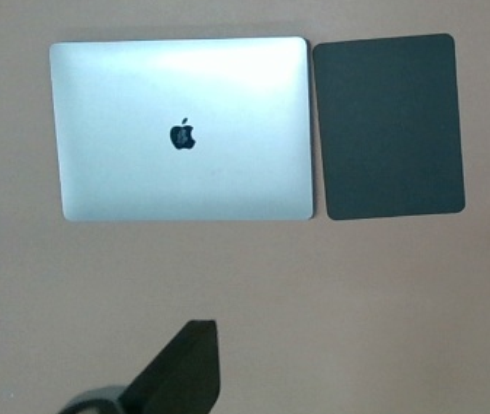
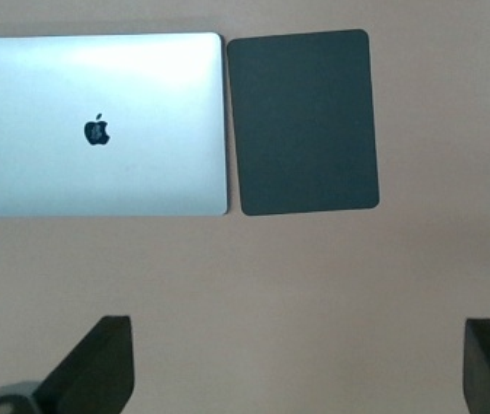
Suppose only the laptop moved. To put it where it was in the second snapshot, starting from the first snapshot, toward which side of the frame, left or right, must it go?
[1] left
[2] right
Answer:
1
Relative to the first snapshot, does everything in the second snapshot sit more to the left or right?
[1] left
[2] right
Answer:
1
